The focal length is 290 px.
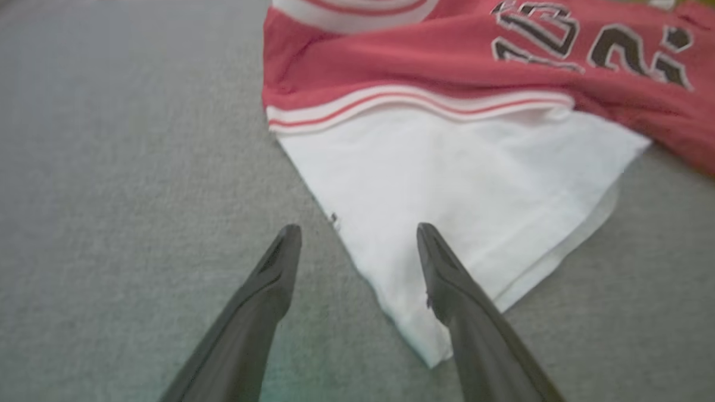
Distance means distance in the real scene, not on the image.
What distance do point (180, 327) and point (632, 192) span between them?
21.0 cm

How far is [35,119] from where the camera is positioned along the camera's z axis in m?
0.153

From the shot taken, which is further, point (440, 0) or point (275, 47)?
point (440, 0)

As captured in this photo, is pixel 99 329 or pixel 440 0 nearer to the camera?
pixel 99 329

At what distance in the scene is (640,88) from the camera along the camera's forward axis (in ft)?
0.471

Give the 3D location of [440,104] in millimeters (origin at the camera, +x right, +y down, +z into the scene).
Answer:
(44, -51, 154)

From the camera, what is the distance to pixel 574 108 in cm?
15.4

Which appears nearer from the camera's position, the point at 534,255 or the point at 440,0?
the point at 534,255

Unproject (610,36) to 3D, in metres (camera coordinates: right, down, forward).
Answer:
(0.171, -0.112, 0.191)

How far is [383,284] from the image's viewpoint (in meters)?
0.107

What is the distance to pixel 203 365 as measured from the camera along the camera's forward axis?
56mm

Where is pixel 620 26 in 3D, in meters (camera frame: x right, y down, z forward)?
(0.178, -0.118, 0.189)

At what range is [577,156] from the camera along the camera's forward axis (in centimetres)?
12.8

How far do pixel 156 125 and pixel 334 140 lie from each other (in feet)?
0.310

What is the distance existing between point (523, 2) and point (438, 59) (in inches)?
6.33

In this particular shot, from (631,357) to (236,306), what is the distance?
0.141 meters

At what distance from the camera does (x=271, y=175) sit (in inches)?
5.34

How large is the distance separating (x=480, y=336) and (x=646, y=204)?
0.458 ft

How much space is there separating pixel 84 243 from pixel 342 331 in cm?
10.8

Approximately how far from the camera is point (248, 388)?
6.0 centimetres

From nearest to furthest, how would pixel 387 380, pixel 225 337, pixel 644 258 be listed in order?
pixel 225 337 < pixel 387 380 < pixel 644 258

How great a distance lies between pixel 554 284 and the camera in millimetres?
114

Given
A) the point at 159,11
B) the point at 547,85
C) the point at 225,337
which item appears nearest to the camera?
the point at 225,337
